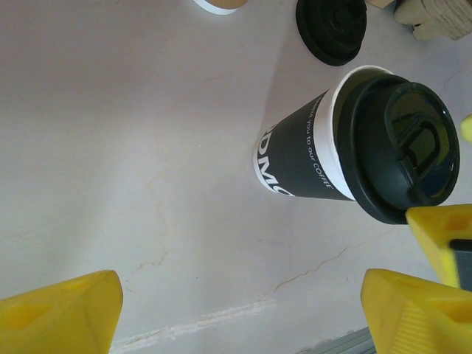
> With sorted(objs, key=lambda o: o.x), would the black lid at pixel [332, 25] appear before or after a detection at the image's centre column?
after
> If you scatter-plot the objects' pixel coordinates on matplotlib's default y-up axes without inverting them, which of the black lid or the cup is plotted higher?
the cup
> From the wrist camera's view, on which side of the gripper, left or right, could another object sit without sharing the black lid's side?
left
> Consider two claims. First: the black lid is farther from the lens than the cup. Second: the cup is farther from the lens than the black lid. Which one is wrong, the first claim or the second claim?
the second claim
